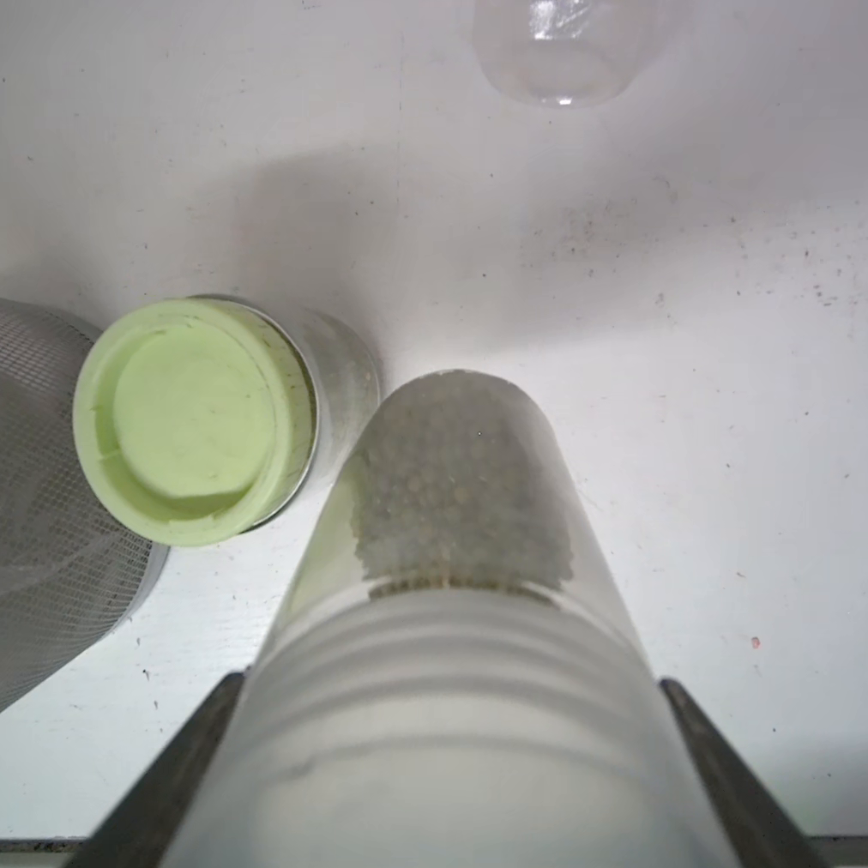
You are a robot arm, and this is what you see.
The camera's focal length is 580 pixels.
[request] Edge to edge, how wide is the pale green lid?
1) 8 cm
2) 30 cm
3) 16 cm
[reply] 1
